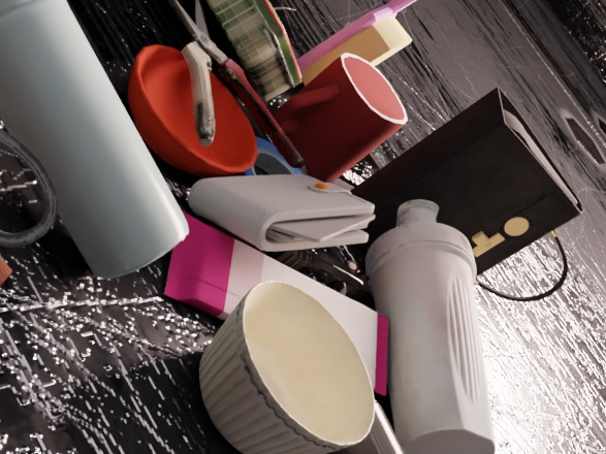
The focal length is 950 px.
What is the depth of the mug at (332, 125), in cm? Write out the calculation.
Edges: (297, 151), (387, 79)
Physical size ~ 10.5 cm
Size in the image = sqrt((387 - 297)**2 + (151 - 79)**2) = 115 px
Depth = focal length * physical size / size in the image = 950 * 10.5 / 115 = 86.7 cm
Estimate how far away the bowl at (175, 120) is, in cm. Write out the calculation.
Edges: (129, 72), (253, 164)
Physical size ~ 12.0 cm
Size in the image = sqrt((253 - 129)**2 + (164 - 72)**2) = 154 px
Depth = focal length * physical size / size in the image = 950 * 12.0 / 154 = 74.0 cm
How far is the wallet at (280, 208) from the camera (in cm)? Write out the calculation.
Edges: (191, 209), (374, 209)
Physical size ~ 13.4 cm
Size in the image = 374 - 191 = 183 px
Depth = focal length * physical size / size in the image = 950 * 13.4 / 183 = 69.6 cm
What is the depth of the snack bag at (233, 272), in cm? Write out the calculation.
Edges: (171, 252), (387, 352)
Physical size ~ 17.1 cm
Size in the image = sqrt((387 - 171)**2 + (352 - 252)**2) = 238 px
Depth = focal length * physical size / size in the image = 950 * 17.1 / 238 = 68.3 cm
